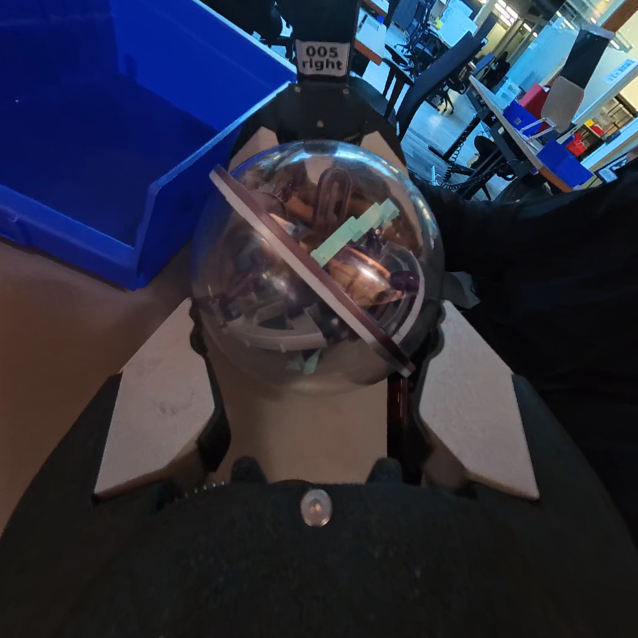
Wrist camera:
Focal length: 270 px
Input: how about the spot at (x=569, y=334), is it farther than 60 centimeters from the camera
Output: no
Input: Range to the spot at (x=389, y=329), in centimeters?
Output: about 11.0 centimeters
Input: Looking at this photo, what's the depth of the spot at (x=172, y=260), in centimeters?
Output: about 23.4 centimeters
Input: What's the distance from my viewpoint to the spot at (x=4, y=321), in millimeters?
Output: about 163 millimeters
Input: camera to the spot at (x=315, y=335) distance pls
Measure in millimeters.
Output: about 106 millimeters
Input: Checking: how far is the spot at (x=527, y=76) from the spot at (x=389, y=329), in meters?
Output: about 6.907 meters
